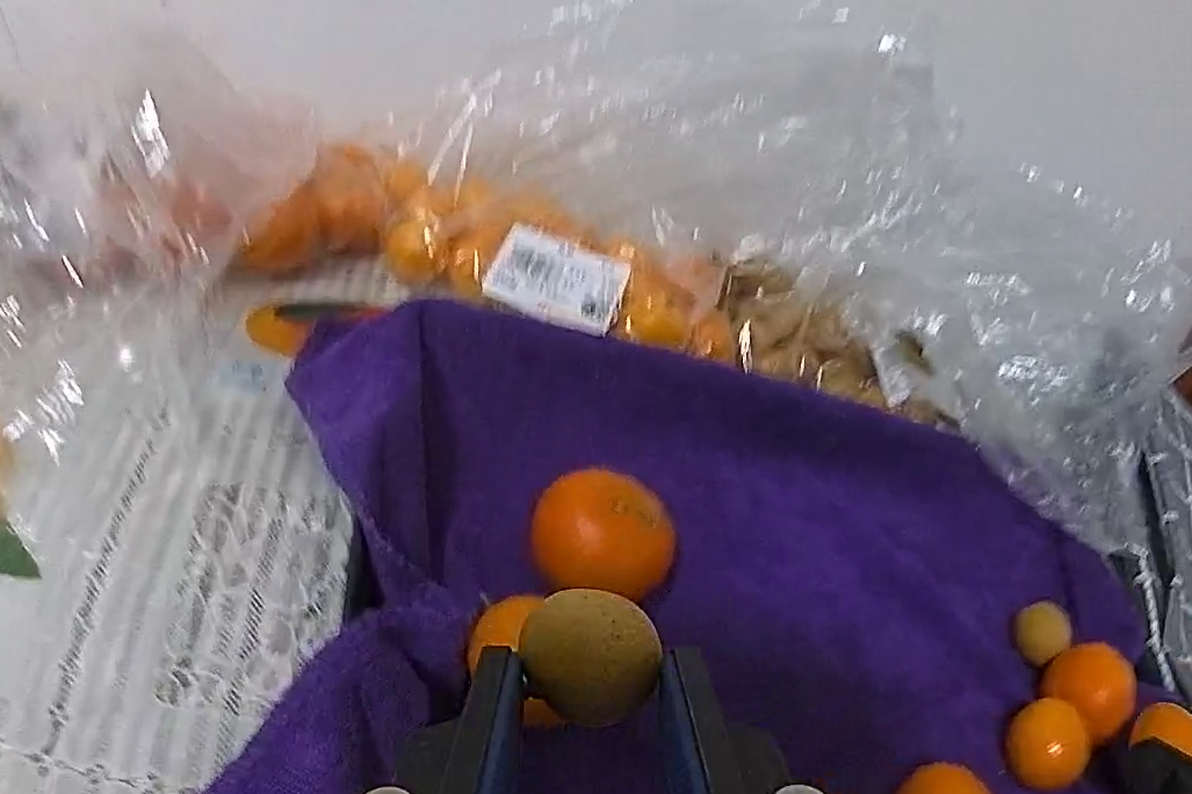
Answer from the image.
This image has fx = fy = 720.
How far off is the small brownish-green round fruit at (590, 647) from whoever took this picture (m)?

0.122 m.

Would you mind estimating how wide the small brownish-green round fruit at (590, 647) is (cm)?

2.5 cm.

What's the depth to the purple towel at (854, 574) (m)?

0.260 m.

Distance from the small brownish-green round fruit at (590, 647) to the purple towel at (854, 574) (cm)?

17.2 cm.

